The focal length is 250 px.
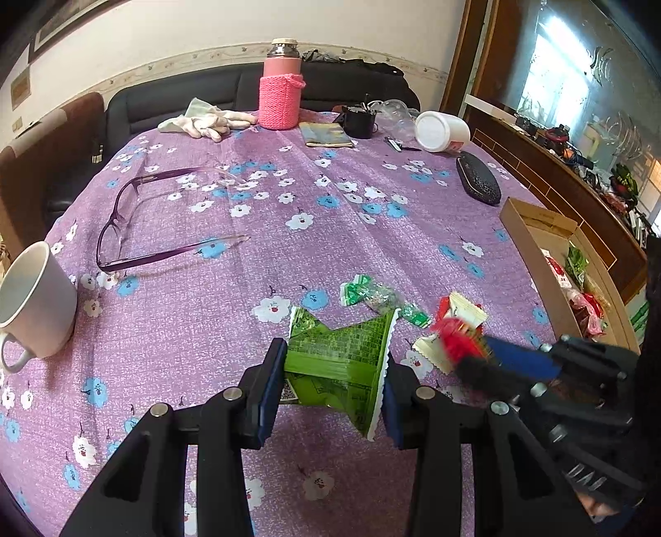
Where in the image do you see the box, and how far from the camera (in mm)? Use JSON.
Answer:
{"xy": [532, 252], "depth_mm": 238}

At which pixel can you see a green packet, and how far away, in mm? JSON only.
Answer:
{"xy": [341, 363], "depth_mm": 96}

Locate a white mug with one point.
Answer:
(32, 297)

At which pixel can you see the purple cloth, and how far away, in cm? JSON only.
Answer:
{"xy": [289, 198], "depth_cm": 26.2}

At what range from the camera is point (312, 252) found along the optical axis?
217 millimetres

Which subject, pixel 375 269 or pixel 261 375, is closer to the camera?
pixel 261 375

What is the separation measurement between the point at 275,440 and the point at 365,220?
21.0cm

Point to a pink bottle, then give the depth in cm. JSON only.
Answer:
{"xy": [280, 93], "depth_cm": 35.7}

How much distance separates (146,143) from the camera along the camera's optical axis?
0.350 metres

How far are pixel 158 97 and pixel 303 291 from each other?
146.6 centimetres

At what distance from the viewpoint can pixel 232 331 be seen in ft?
0.533

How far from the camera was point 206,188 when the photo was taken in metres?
0.265

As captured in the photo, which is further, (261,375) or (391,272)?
(391,272)

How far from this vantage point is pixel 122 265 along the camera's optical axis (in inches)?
6.29

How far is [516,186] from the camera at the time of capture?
16.17 inches

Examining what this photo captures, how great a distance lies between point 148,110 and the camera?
0.867 metres

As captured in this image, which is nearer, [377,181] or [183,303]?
[183,303]

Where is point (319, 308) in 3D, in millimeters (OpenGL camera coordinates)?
(-7, -22, -184)

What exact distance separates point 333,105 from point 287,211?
49.43 inches

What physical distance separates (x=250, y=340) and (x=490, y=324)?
7.74 inches

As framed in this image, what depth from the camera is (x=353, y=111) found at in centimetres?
39.4

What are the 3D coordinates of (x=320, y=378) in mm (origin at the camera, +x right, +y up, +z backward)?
(-3, -41, -97)
